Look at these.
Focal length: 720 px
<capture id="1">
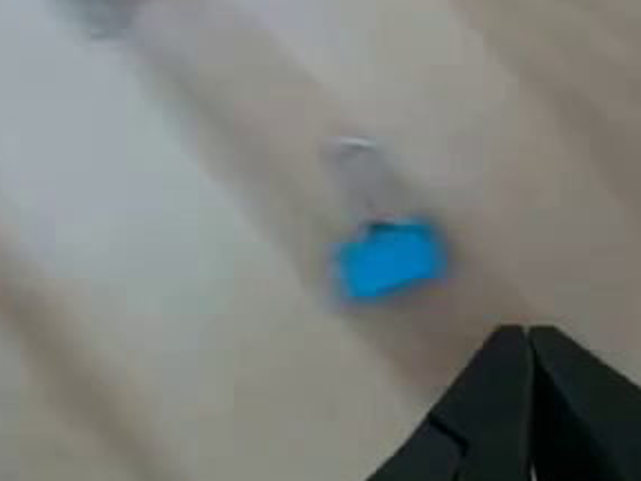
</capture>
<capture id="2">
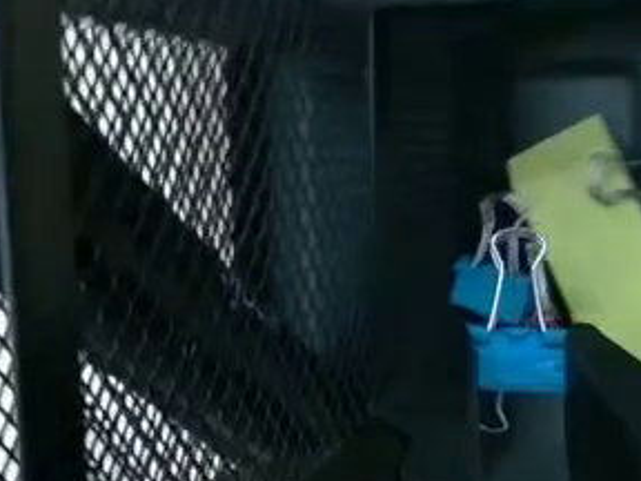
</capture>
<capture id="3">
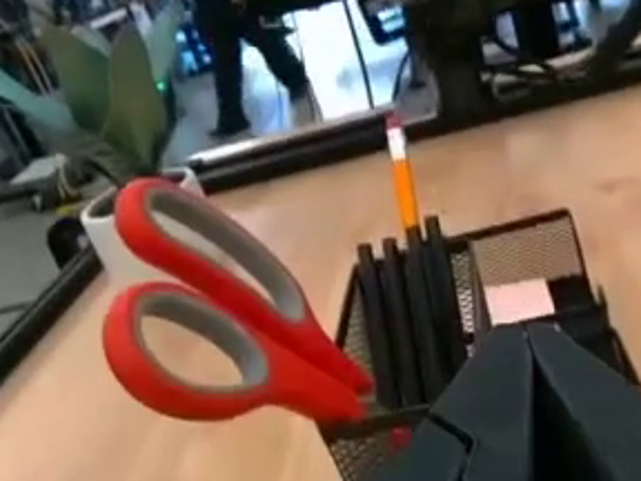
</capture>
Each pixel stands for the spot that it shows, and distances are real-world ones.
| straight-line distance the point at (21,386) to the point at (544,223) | 15.7 in |
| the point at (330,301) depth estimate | 20.4 in |
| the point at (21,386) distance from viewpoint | 22.5 in |
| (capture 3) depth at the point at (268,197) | 29.9 in |
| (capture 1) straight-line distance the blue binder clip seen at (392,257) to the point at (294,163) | 0.9 in |
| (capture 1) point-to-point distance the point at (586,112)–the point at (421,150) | 1.0 in |
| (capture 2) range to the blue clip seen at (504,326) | 5.4 in |
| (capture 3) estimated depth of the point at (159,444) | 17.4 in |
